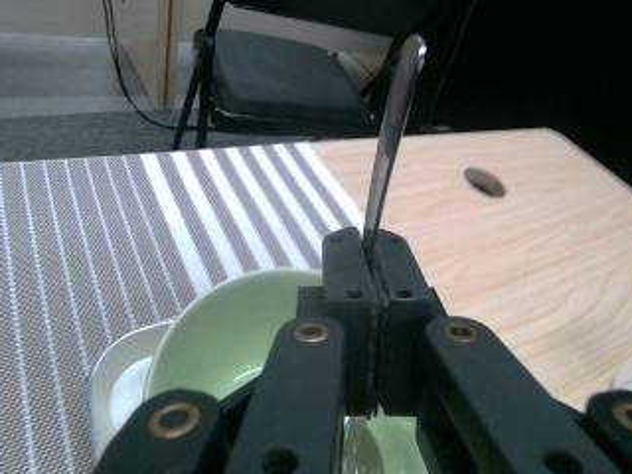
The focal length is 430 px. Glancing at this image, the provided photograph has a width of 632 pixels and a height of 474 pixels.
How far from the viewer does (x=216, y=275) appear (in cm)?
26.8

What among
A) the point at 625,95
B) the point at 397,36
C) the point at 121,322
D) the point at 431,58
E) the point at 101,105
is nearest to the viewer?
the point at 121,322

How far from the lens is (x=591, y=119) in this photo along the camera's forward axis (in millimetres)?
1154

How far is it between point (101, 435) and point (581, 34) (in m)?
1.394

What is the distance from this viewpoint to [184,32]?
1309mm

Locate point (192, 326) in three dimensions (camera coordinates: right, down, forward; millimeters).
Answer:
(-49, 36, 171)

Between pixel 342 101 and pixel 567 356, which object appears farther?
pixel 342 101

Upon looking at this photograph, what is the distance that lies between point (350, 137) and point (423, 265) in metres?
0.731

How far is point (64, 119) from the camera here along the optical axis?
1.235 m

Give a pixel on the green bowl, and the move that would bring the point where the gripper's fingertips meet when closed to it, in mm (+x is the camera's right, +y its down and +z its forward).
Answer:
(228,326), offset (-50, 33, 77)

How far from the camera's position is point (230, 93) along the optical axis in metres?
0.877

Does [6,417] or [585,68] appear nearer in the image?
[6,417]

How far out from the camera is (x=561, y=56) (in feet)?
3.889

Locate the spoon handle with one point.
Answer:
(392, 127)

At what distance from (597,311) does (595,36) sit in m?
1.078

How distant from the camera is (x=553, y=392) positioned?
0.281m

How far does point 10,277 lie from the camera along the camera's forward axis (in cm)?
22.8

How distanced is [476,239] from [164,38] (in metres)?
1.252

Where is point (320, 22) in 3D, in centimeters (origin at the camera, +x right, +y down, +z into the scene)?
(0.9, -40.3, 80.3)
